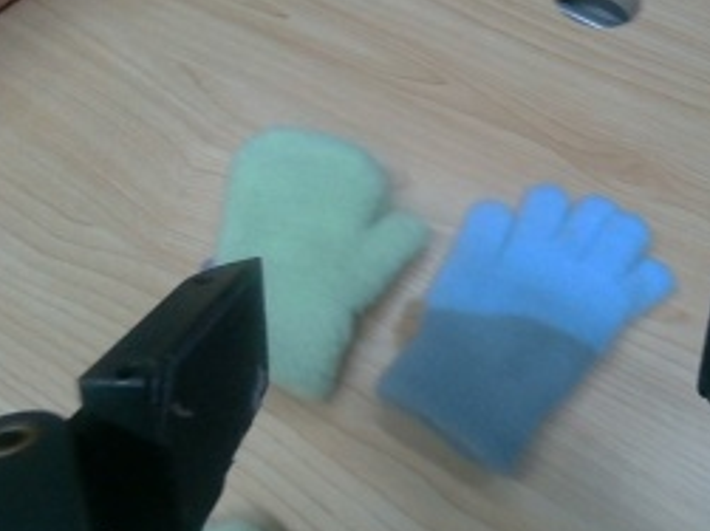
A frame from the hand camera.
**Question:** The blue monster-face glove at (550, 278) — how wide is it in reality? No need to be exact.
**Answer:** 7 cm

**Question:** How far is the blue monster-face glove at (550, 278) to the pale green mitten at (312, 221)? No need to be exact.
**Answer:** 10 cm

